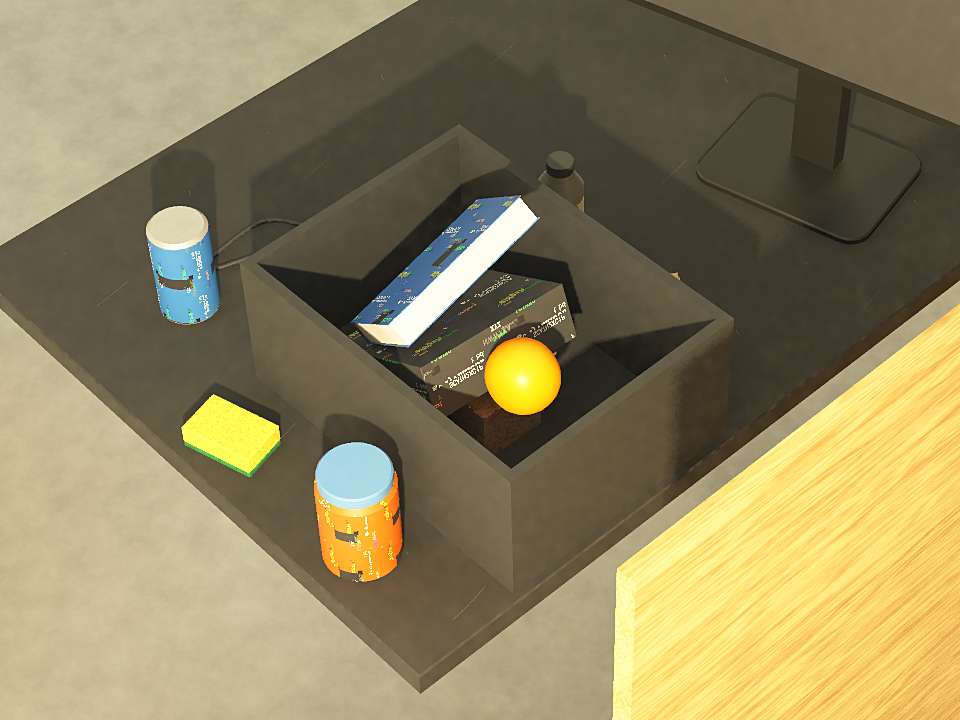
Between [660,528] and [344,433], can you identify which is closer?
[344,433]

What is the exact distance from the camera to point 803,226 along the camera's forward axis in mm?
2555

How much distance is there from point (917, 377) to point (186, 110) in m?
2.405

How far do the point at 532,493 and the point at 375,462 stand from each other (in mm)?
156

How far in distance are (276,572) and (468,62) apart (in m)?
0.929

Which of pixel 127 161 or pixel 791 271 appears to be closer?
pixel 791 271

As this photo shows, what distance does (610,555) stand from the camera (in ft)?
10.981

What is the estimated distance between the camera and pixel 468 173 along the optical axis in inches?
96.57

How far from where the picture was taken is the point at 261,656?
3242 mm

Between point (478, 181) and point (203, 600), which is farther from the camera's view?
point (203, 600)

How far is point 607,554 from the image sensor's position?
3.348 metres

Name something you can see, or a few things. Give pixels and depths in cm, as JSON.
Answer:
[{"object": "can", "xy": [183, 264], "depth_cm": 241.0}, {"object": "sponge", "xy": [231, 435], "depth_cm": 233.5}]

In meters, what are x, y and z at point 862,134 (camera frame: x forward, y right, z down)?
(2.646, 0.444, -0.261)

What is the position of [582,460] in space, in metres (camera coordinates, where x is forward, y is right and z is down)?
(2.173, 0.098, 0.096)

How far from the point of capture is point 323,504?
85.33 inches

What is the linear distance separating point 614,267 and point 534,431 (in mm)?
190

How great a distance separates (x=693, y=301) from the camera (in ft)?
7.380

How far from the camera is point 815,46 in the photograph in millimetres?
2483
